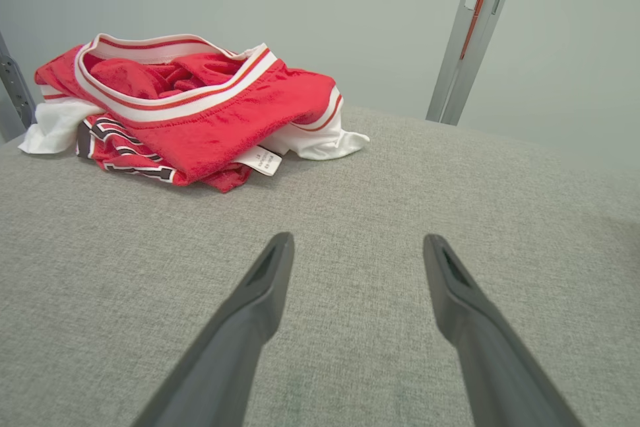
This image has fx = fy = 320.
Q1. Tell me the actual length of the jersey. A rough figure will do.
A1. Somewhere around 283 mm.

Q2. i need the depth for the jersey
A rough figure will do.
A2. 225 mm or so.

